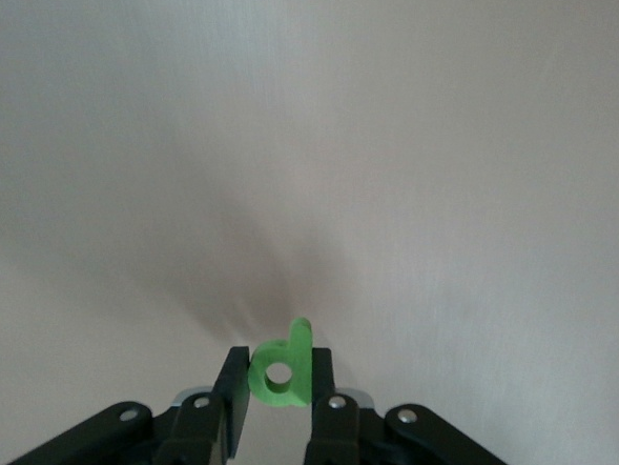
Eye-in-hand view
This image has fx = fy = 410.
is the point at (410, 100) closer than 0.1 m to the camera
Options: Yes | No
No
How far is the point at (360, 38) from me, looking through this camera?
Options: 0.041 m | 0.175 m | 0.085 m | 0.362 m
0.175 m
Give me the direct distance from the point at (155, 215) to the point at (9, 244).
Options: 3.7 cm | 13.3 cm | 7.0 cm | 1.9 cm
7.0 cm
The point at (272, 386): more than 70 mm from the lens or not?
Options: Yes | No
Yes
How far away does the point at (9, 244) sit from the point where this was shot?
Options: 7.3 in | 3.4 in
7.3 in
